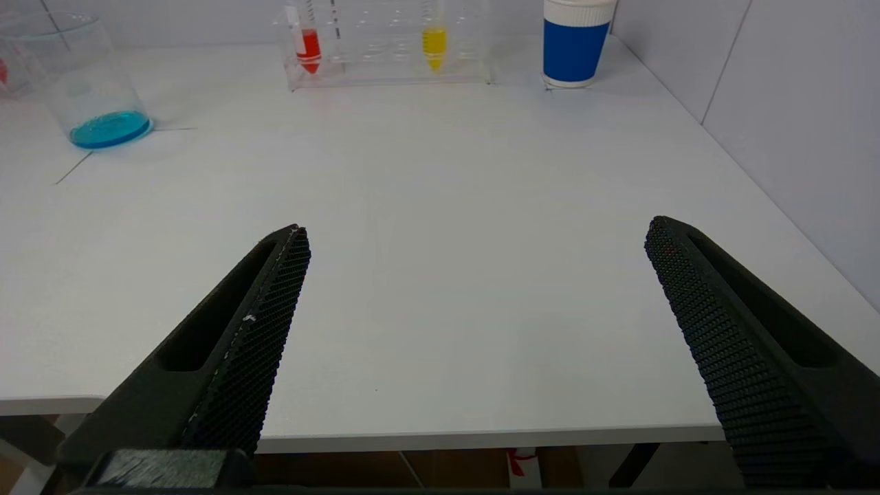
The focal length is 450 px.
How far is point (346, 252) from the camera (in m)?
0.31
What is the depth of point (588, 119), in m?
0.44
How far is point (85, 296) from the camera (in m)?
0.28
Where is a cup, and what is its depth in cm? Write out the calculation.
Pixel: (59, 42)
Endpoints: (42, 95), (115, 57)
Apparent span = sqrt((115 - 42)**2 + (95 - 57)**2) = 82 px
Real span ~ 6.9 cm
Distance = focal length * real span / apparent span = 450 * 6.9 / 82 = 37.9 cm
